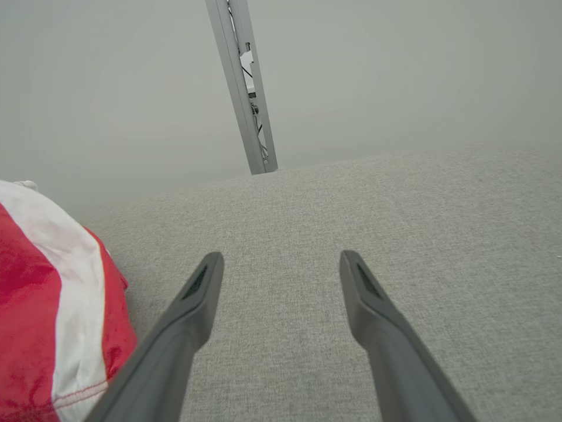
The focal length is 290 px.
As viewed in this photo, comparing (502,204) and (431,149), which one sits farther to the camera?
(431,149)

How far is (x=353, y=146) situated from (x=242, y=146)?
0.823 ft

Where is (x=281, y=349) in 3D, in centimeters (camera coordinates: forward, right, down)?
(15.8, 0.0, 7.9)

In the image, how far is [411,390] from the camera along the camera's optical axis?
0.058 m

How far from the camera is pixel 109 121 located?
2.078 ft

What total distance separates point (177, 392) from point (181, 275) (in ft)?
0.556

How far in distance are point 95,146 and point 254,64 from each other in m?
0.405

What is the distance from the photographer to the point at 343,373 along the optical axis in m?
0.143

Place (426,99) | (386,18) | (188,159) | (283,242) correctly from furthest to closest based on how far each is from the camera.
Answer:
(188,159)
(426,99)
(386,18)
(283,242)

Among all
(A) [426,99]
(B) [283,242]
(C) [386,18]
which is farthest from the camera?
(A) [426,99]

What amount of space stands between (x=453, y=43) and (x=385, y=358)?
673 millimetres

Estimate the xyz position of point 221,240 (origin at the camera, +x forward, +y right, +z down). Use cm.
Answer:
(25.7, -5.4, 2.7)

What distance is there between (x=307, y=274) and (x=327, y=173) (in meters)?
0.180

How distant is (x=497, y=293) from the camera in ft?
0.559

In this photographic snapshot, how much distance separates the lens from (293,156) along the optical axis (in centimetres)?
68.4

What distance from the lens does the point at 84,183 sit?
0.707 meters

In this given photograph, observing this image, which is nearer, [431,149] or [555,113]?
[431,149]

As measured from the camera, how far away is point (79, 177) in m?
0.699

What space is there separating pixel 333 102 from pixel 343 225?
1.458 ft

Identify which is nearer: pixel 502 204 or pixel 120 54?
pixel 502 204

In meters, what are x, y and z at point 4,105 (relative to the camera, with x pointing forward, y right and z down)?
(0.614, -0.601, -0.230)

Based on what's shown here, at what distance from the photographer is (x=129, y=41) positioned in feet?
1.835

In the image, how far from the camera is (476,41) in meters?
0.553
